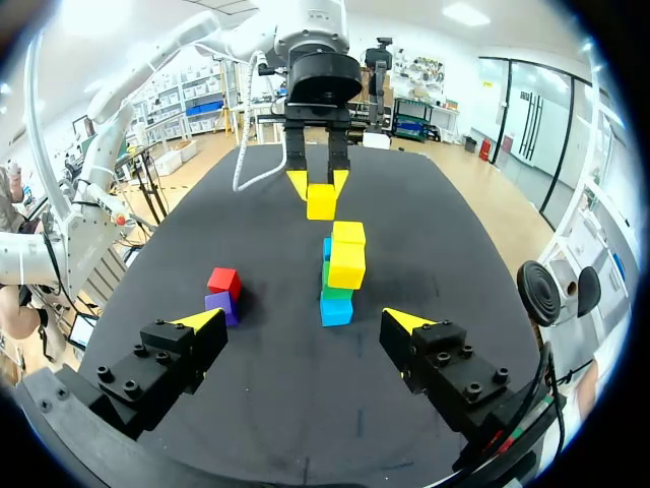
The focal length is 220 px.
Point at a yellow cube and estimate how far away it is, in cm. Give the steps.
Location: (346, 259)
Opposite edges: (344, 288), (350, 243)
Size in the image = sqrt((350 - 344)^2 + (288 - 243)^2) = 45 px
Real size ≈ 4.0 cm
Depth = focal length * real size / size in the image = 220 * 4.0 / 45 = 19.6 cm
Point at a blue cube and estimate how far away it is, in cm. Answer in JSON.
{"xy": [335, 310], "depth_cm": 20.9}
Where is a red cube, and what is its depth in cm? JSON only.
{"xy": [224, 280], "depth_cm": 23.6}
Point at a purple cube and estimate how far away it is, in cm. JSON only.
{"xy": [219, 300], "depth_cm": 21.4}
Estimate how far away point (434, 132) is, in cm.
349.5
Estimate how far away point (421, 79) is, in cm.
304.3
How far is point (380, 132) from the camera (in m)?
2.349
